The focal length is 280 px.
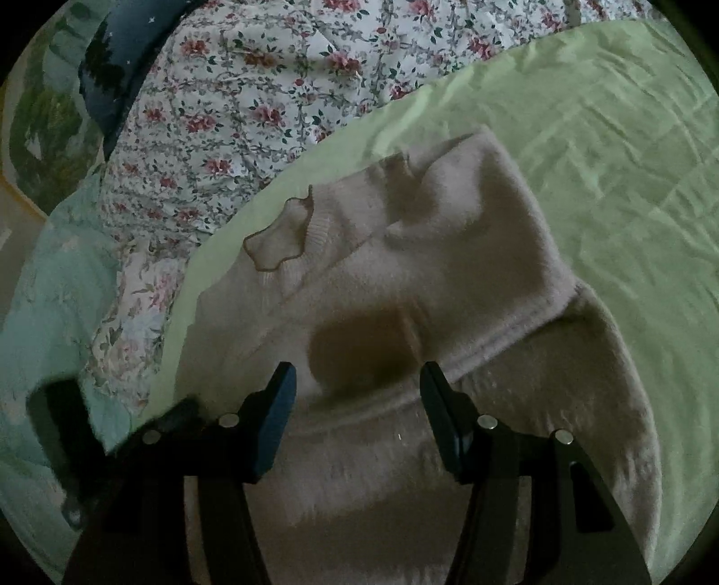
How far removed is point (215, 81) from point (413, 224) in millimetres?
371

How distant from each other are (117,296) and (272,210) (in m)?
0.535

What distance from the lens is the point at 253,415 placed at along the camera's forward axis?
0.083 m

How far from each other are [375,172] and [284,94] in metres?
0.214

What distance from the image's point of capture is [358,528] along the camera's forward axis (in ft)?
0.430

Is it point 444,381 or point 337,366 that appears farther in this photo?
point 337,366

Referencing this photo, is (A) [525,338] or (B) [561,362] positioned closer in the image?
(B) [561,362]

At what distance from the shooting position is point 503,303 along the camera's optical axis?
0.429ft

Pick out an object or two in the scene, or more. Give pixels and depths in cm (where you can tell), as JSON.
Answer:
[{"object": "beige sweater", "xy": [427, 251], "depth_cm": 20.2}, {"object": "light green sheet", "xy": [606, 157]}, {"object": "floral quilt", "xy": [252, 90], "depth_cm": 30.4}]

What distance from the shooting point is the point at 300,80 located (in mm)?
296

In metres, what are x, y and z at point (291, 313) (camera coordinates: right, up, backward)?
(-0.064, -0.014, -0.267)

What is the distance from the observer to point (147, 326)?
51.6 cm

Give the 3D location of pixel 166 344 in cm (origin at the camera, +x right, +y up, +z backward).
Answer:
(-42.1, -10.0, -50.7)

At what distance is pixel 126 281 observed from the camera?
52.4 centimetres

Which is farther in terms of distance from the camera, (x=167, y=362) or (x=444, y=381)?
(x=167, y=362)

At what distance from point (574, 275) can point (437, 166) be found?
13.5cm

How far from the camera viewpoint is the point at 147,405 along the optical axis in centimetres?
49.2

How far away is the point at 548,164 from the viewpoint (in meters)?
0.151
